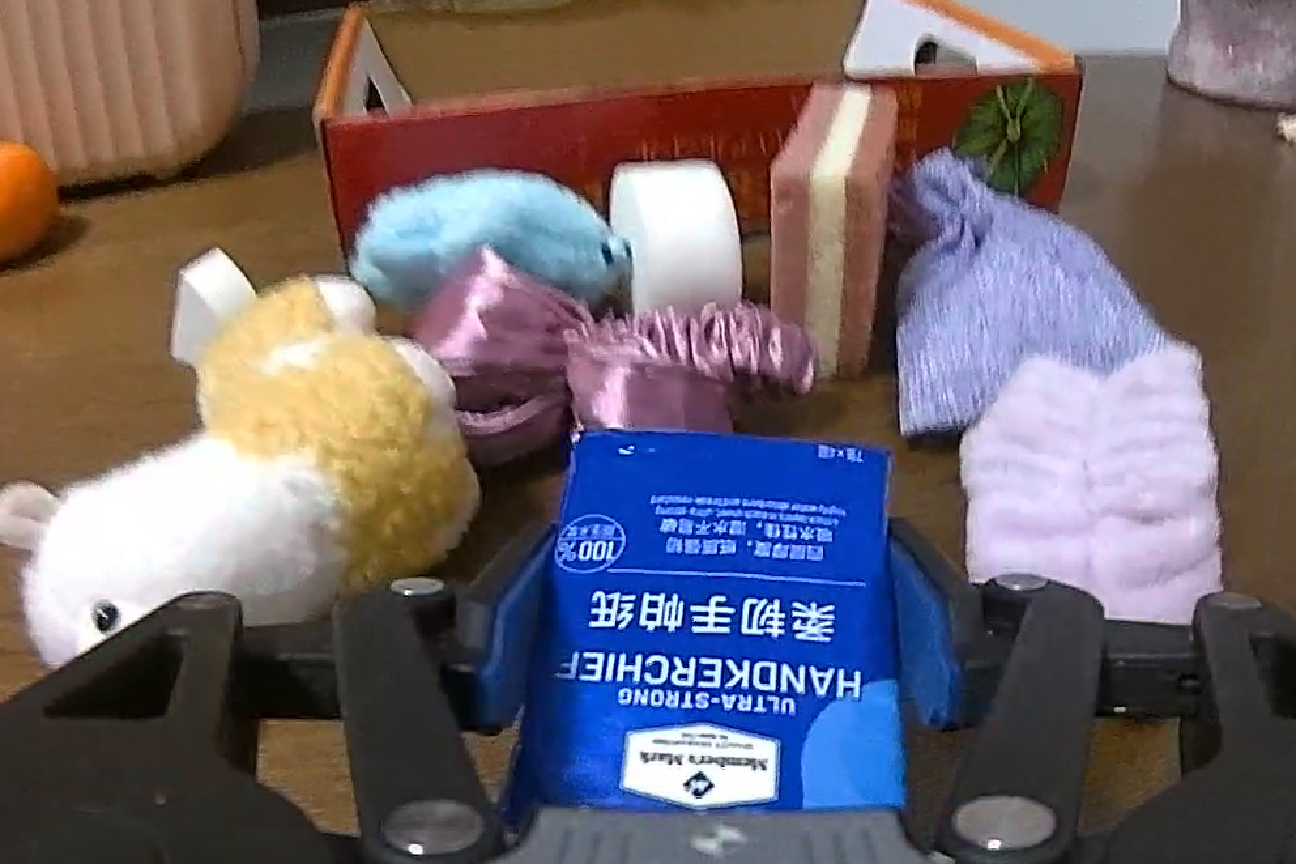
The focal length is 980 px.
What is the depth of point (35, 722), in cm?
6.1
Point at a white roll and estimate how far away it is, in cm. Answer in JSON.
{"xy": [676, 232], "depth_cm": 30.0}
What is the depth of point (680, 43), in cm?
58.2
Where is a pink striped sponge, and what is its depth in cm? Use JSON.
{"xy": [831, 225], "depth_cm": 29.0}
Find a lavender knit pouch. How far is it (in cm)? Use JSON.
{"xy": [1004, 303], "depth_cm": 29.1}
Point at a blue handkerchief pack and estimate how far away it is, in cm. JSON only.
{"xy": [723, 625], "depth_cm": 12.8}
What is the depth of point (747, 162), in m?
0.384
